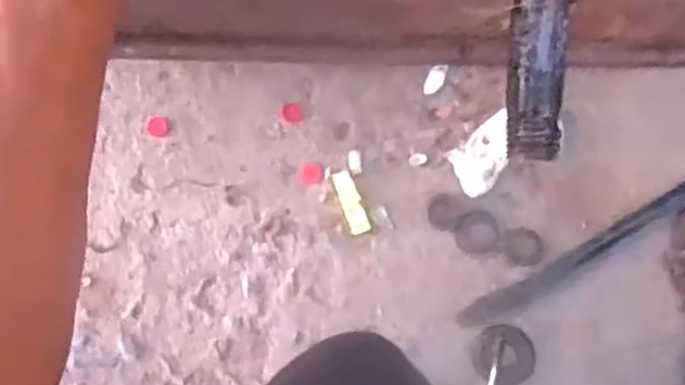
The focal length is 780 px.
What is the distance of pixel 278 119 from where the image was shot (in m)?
0.697

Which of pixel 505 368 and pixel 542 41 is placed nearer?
pixel 542 41

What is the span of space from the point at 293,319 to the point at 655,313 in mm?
302

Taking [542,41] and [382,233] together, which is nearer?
[542,41]

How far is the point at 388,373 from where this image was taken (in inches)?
19.73

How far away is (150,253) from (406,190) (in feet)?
0.769

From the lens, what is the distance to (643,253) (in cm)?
66.5

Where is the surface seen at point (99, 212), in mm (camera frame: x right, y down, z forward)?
(-222, 18, 705)

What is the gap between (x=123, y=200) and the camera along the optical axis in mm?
700

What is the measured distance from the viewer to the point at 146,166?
0.699 metres

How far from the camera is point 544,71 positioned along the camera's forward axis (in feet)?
0.952

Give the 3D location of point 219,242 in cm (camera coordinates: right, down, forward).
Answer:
(-10.9, 4.4, 69.2)

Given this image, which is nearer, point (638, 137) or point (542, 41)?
point (542, 41)

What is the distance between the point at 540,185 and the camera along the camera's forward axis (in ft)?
2.202

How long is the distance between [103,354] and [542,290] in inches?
15.34

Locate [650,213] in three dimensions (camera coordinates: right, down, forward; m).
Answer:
(0.259, 0.017, 0.668)

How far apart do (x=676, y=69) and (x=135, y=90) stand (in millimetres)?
473

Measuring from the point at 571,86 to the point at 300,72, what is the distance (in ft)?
0.767

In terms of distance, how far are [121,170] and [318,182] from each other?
0.181 meters

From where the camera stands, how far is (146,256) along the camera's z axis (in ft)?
2.277

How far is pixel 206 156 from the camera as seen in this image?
69.5 cm
